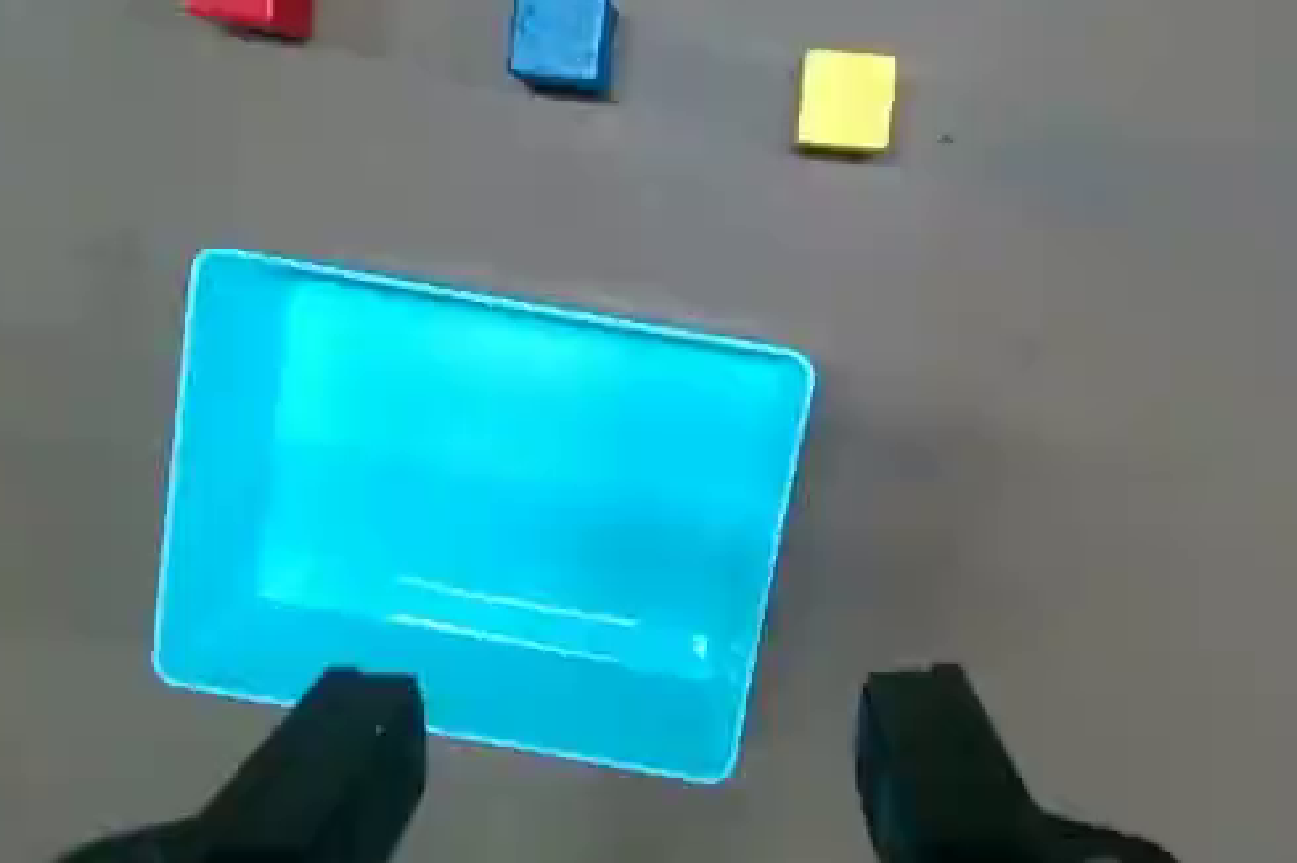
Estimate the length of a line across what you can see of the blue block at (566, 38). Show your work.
True span ≈ 5.5 cm
Opposite edges: (509, 32), (612, 43)
Apparent span = √((612 − 509)² + (43 − 32)²) = 104 px
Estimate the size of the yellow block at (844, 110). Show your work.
True span ≈ 5.1 cm
Opposite edges: (841, 152), (850, 54)
Apparent span = √((850 − 841)² + (152 − 54)²) = 98 px
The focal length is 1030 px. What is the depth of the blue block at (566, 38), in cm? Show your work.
Depth = focal length × true span ÷ apparent span = 1030 × 5.5 ÷ 104 = 54.5 cm
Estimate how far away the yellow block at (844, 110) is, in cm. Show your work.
Depth = focal length × true span ÷ apparent span = 1030 × 5.1 ÷ 98 = 53.6 cm
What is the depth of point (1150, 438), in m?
0.618
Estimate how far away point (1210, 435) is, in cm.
61.7
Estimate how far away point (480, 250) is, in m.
0.610
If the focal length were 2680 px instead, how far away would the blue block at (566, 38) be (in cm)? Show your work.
Depth = focal length × true span ÷ apparent span = 2680 × 5.5 ÷ 104 = 141.7 cm
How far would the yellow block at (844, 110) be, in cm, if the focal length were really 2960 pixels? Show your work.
Depth = focal length × true span ÷ apparent span = 2960 × 5.1 ÷ 98 = 154.0 cm
